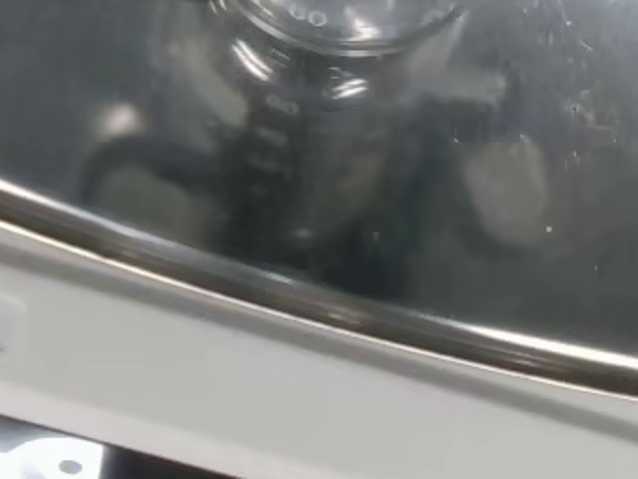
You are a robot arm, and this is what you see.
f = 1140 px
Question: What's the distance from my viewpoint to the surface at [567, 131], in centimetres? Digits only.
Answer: 18

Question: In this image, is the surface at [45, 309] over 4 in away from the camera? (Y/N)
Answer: Y

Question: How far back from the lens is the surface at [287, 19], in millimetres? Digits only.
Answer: 182

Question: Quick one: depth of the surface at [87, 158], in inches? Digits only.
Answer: 7

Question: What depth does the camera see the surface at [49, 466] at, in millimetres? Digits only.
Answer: 177

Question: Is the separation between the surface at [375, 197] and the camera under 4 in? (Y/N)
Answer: N

